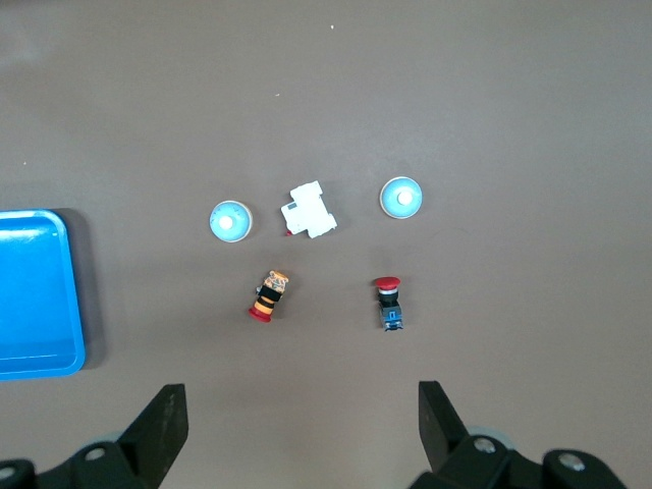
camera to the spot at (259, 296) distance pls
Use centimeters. I'd say 60.8 centimeters.
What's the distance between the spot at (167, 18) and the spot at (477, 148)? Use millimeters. My estimate is 504 millimeters.
